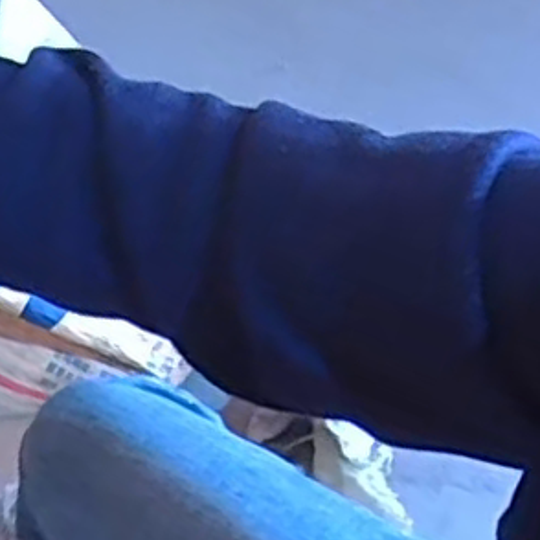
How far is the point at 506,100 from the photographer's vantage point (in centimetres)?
188.1

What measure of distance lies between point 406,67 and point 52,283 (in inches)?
63.28

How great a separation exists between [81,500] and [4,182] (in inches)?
11.28

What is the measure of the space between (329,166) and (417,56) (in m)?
1.65

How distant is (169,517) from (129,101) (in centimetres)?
29.4

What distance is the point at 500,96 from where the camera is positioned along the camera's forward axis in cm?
188.9

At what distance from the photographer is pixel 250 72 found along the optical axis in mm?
1756

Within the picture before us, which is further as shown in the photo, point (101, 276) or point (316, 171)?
point (101, 276)

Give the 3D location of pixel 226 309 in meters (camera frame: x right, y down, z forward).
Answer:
(-0.013, 0.012, 0.319)

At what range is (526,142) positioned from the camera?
0.30 m

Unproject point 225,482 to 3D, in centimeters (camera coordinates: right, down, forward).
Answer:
(-2.5, 11.3, 57.3)

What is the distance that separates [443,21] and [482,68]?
11.8cm

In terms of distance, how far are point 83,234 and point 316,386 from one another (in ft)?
0.29

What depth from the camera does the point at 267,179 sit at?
12.10 inches

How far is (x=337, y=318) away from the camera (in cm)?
30.4

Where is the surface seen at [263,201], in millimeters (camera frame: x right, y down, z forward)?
(-2, -21, 306)

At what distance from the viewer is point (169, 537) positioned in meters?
0.56

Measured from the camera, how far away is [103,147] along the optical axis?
32.1 cm

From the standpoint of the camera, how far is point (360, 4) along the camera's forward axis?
6.161 feet
